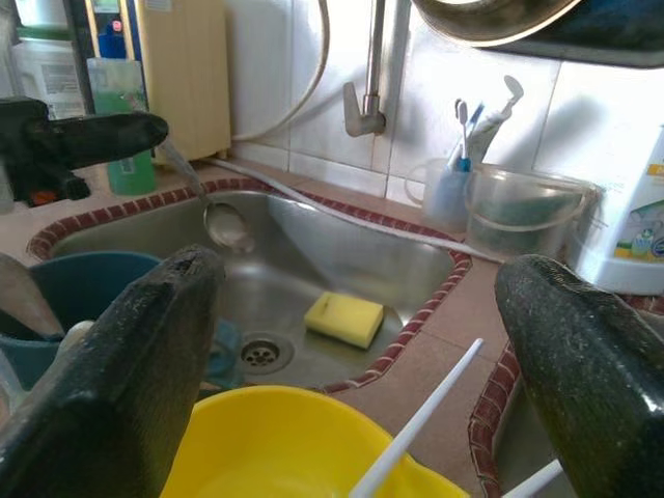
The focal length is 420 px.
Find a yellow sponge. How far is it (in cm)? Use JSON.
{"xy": [349, 319], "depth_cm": 56.7}
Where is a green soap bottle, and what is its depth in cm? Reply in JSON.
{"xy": [116, 78], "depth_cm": 51.3}
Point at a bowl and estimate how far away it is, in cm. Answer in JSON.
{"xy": [261, 440], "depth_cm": 17.7}
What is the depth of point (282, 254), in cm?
66.7
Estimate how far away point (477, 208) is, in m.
0.45
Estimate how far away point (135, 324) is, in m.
0.06
